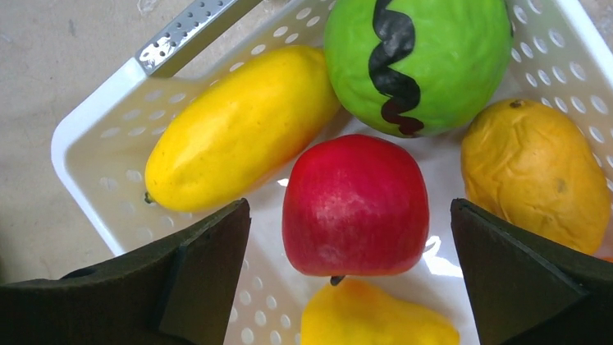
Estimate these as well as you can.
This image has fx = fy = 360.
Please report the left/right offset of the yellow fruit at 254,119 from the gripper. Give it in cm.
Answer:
Left: 4.3 cm.
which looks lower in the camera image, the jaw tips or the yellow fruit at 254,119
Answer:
The jaw tips.
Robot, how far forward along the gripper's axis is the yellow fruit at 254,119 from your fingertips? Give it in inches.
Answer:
1.6 in.
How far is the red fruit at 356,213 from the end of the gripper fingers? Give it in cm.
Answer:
0.7 cm.
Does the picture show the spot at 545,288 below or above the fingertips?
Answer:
Below.
